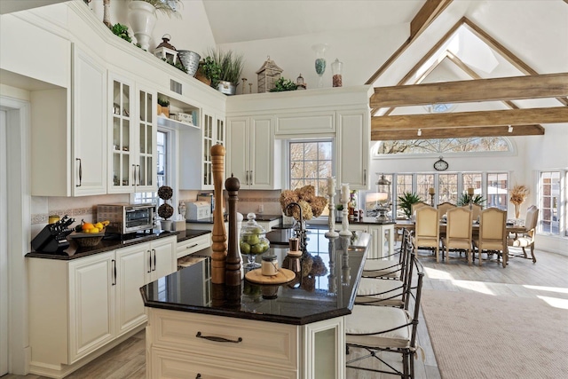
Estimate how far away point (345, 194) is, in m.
3.119
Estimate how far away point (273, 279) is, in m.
1.680
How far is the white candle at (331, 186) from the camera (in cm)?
304.5
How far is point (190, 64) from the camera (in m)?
4.234
